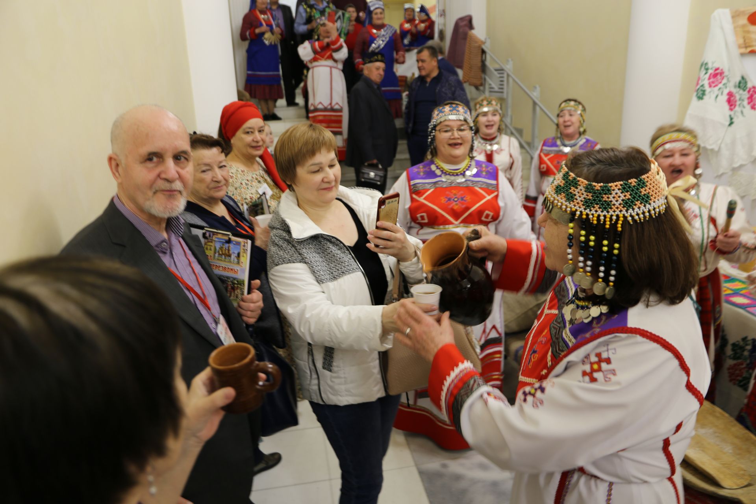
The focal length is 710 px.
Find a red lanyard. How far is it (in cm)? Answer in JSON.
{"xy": [198, 282], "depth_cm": 180.1}
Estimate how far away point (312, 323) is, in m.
1.808
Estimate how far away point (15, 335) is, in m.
0.893
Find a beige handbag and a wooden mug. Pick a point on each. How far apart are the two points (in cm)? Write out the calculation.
Beige handbag: pixel (413, 364), depth ≈ 191.9 cm
Wooden mug: pixel (243, 375), depth ≈ 130.0 cm
Difference in the image plane ≈ 35.0 cm
Depth difference = 191.9 - 130.0 = 61.9 cm
Straight-line distance = √(difference in the image plane² + depth difference²) = √(35.0² + 61.9²) = 71.1 cm
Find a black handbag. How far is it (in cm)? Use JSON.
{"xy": [279, 397], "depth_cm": 200.7}
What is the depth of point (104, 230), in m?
1.612
